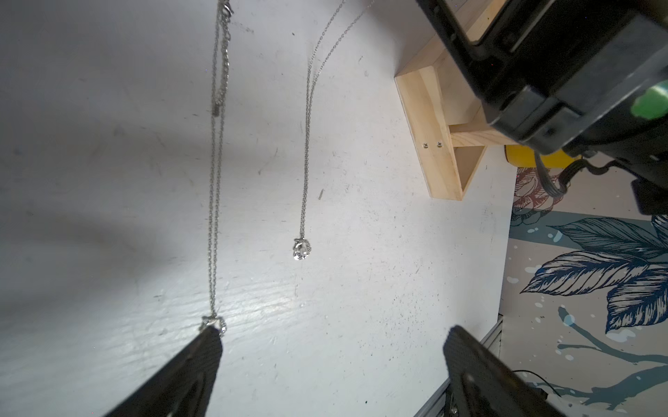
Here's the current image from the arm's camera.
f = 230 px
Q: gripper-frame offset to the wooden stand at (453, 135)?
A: 4.8in right / 1.5in up / 7.0in forward
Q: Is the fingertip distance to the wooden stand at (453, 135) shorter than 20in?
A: yes
